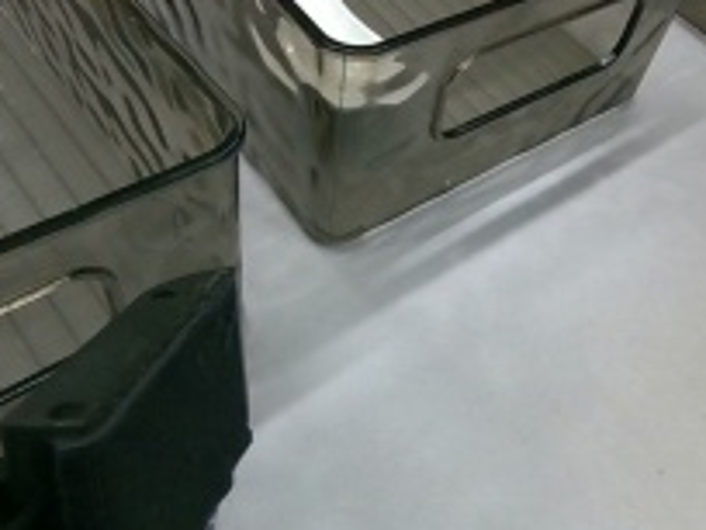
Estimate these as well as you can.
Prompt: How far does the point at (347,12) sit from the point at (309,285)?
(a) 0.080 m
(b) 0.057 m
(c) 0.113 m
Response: c

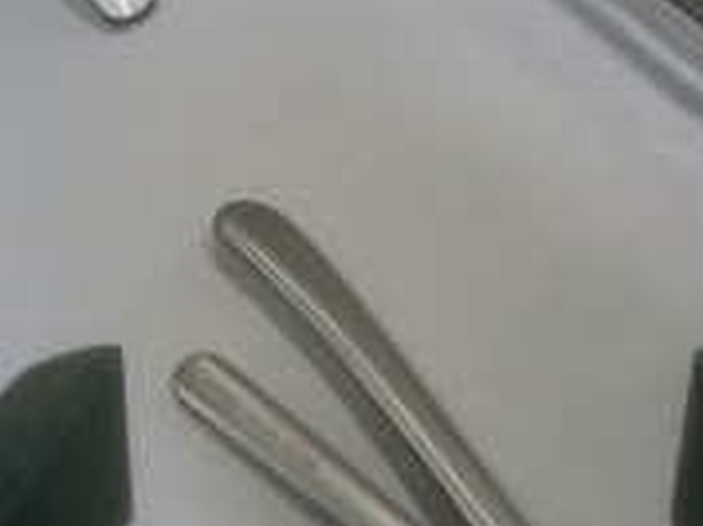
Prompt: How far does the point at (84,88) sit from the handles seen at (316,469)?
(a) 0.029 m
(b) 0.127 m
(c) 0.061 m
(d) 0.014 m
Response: b

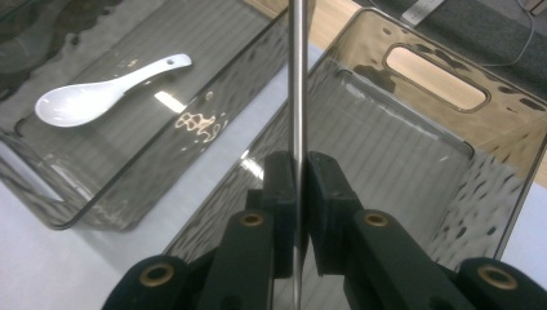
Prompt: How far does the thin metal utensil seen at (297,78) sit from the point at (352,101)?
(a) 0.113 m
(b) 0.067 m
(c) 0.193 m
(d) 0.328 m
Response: c

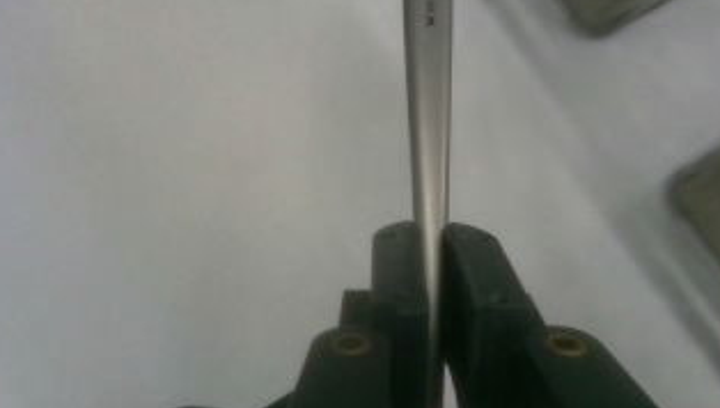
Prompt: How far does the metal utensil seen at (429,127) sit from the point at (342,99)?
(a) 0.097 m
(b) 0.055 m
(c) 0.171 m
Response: a

